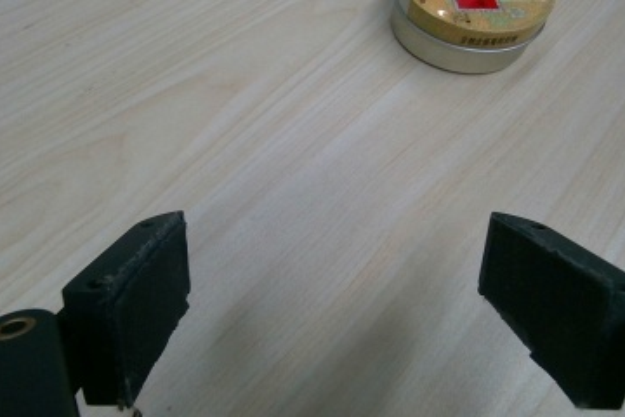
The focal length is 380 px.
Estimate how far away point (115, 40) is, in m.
0.183
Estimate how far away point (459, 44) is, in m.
0.161
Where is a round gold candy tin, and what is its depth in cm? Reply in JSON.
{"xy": [469, 37], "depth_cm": 15.8}
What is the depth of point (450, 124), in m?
0.161
